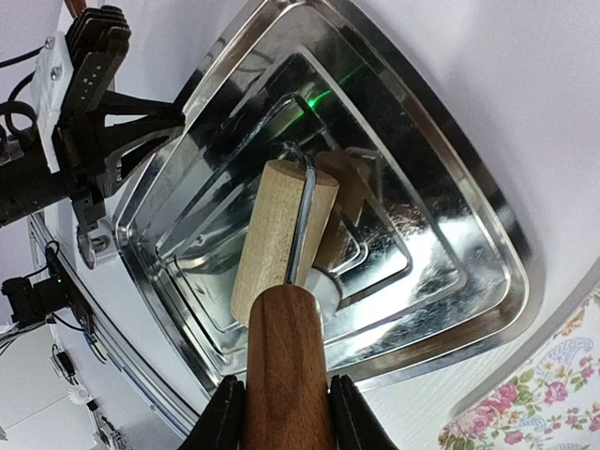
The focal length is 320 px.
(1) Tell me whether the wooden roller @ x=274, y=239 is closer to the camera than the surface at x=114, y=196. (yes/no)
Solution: yes
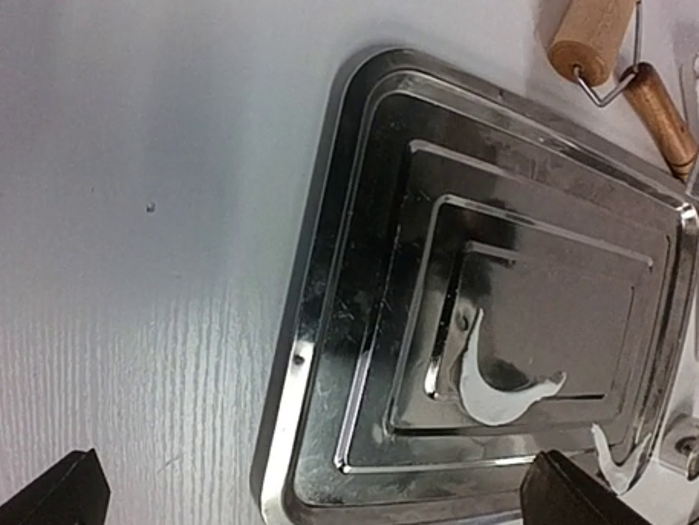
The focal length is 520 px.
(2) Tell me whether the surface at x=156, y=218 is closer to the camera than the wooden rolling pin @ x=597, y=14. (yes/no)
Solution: yes
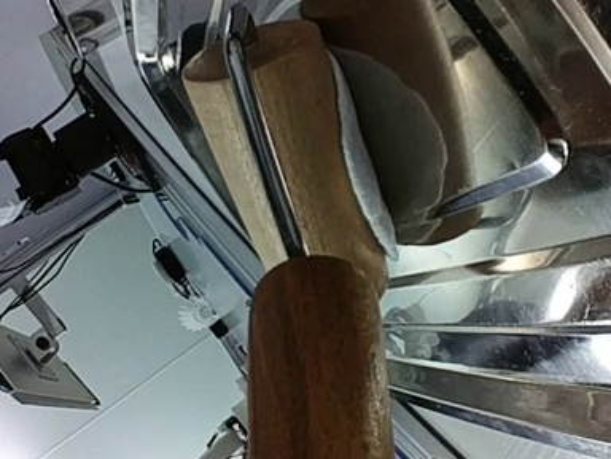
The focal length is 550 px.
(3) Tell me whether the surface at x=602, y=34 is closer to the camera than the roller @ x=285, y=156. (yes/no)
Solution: yes
